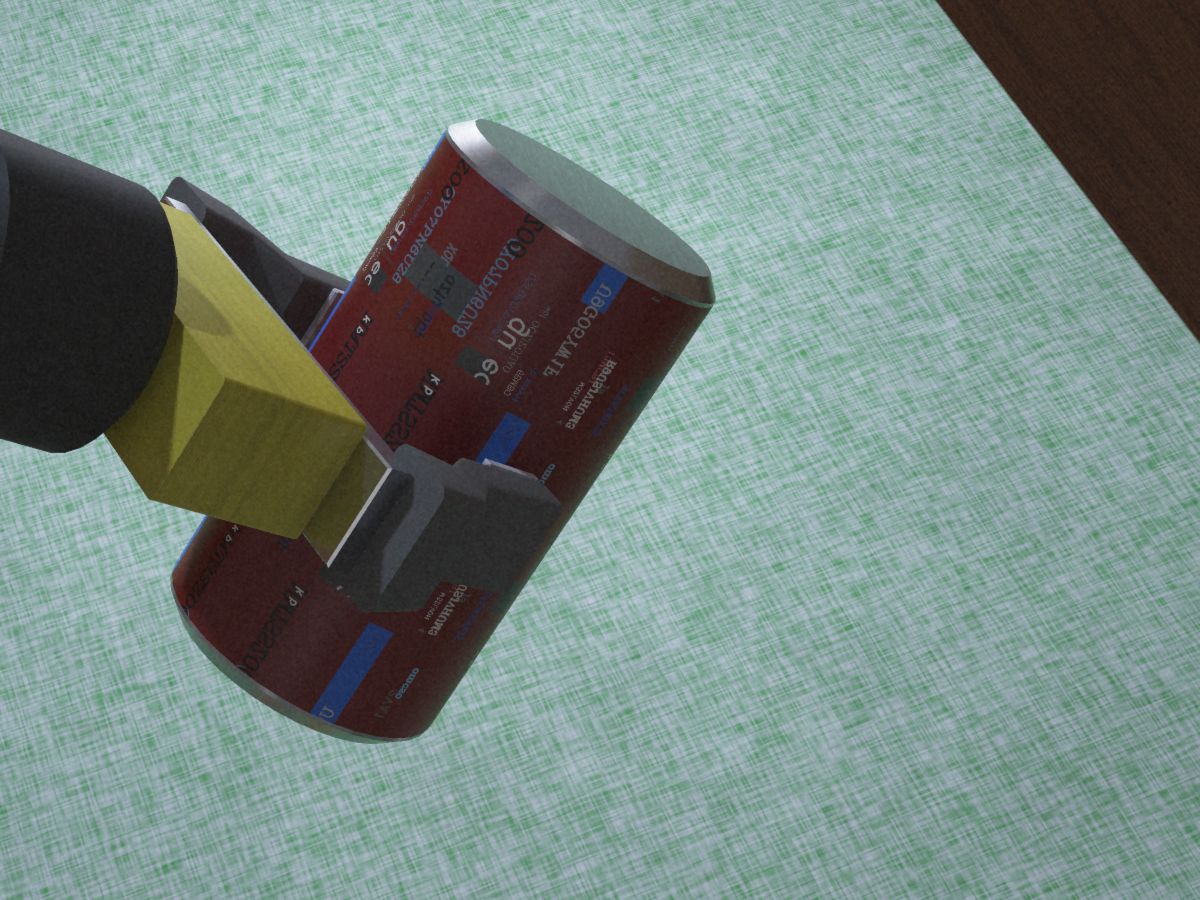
Work out how far the can located at (452, 366) is from the camera's viewpoint. Measure in meters. Digits only.
0.425
What distance is the surface at (215, 757) from the camera at, in meters? Digits only.
0.791
Say which is nearer to the lens: the surface at (100, 452) or the surface at (407, 54).
surface at (100, 452)
distance from camera to the surface at (598, 309), in meters? Digits only.
0.422
Is the surface at (86, 383) out past 0.2 meters from the camera?
Yep.
In this image, is the surface at (284, 353) over 0.6 meters away from the camera?
Nope.
